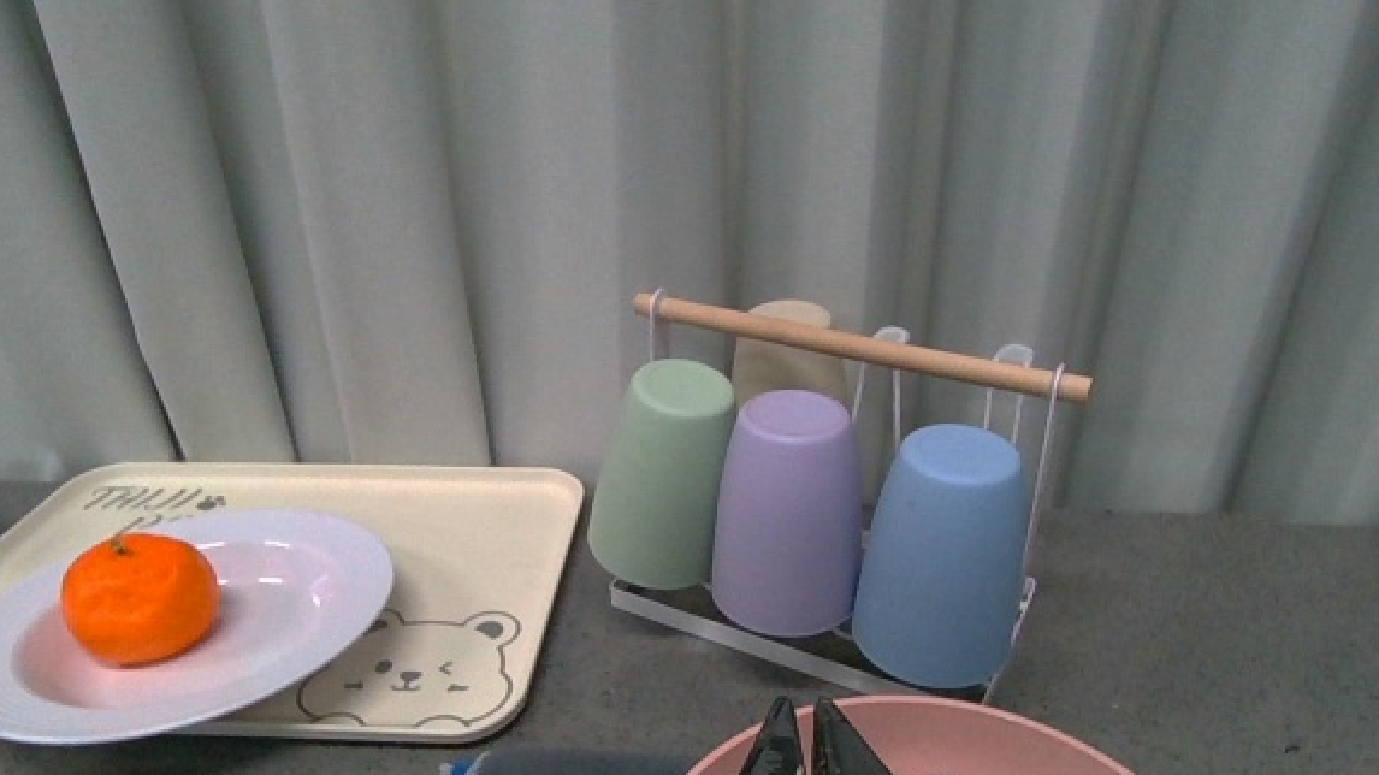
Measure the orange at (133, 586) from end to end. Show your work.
Real size ≈ 7.3 cm
Edges: (111, 541), (170, 659)
Size in pixels = √((170 - 111)² + (659 - 541)²) = 132 px
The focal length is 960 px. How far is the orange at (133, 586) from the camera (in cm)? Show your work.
Distance = focal length × real size / size in pixels = 960 × 7.3 / 132 = 53.1 cm
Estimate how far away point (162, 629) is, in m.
0.516
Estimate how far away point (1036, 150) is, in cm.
57.6
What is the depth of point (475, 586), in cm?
60.4
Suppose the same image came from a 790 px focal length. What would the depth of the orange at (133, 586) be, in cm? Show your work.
Distance = focal length × real size / size in pixels = 790 × 7.3 / 132 = 43.7 cm
